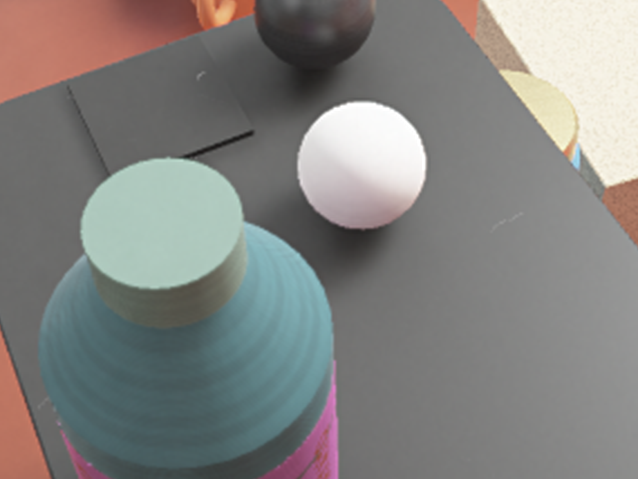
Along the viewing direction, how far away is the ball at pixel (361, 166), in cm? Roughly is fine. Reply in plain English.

Approximately 36 centimeters.

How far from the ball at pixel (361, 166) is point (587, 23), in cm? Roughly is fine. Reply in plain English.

Just about 30 centimeters.

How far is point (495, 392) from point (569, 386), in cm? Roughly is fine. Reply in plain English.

roughly 2 centimeters

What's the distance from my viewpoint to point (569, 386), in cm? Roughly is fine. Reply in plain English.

It's about 35 centimeters away.

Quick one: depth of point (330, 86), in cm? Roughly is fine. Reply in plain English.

Somewhere near 42 centimeters.

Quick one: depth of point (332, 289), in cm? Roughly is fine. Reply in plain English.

Around 37 centimeters.

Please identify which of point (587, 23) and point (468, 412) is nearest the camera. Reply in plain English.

Point (468, 412), I think.

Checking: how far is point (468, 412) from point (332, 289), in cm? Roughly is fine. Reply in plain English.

Roughly 5 centimeters in a straight line.

